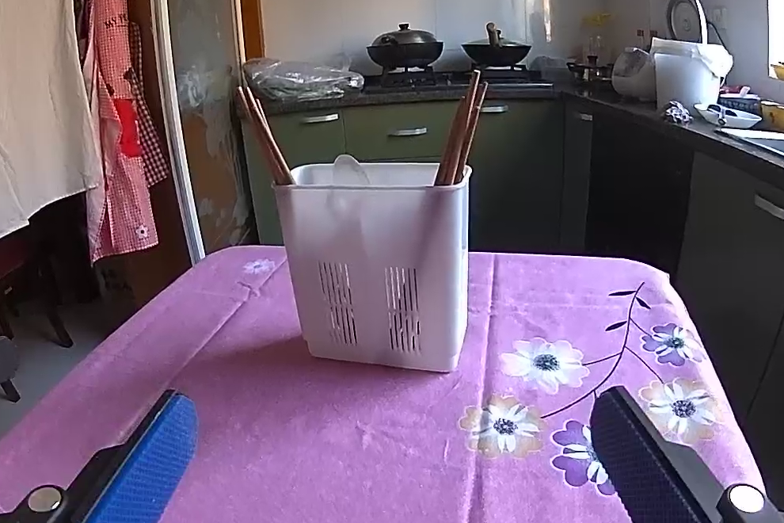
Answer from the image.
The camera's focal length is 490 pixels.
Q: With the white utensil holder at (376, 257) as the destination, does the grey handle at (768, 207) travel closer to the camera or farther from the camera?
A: closer
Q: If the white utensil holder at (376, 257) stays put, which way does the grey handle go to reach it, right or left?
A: left
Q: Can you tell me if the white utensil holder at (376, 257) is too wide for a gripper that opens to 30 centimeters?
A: no
